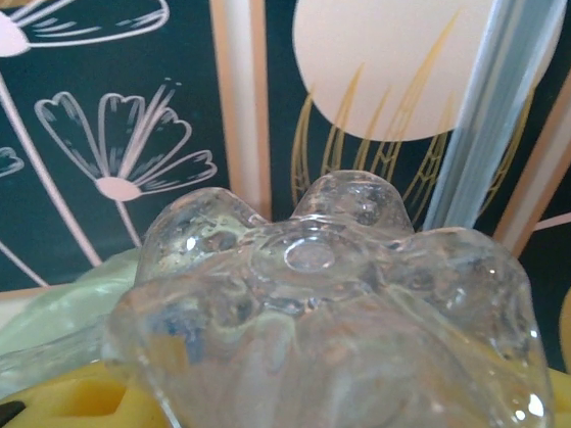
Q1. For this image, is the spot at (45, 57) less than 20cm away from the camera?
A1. No

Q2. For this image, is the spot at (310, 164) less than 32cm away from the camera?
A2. No

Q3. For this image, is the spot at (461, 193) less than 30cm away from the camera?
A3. No

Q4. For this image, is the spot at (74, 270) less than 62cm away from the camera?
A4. Yes

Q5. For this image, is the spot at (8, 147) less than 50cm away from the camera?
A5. Yes

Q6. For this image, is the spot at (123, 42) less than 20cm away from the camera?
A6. No

